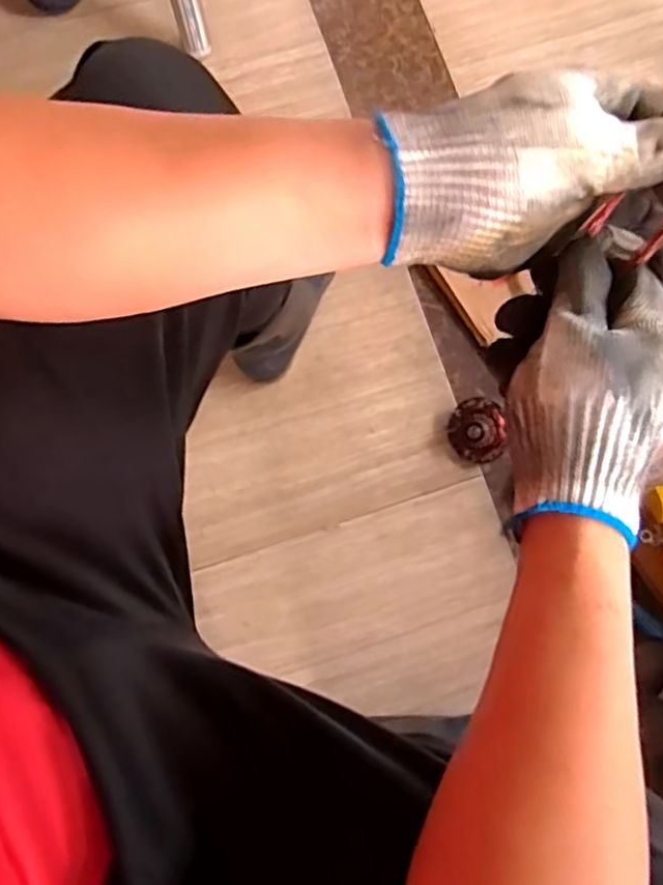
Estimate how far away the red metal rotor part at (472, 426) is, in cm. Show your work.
Endpoints: (476, 396), (476, 465)
True size ≈ 8.2 cm
Size in pixels = 465 - 396 = 69 px
Focal length ≈ 660 px
Distance from the camera = focal length × true size / size in pixels = 660 × 8.2 / 69 = 78.4 cm
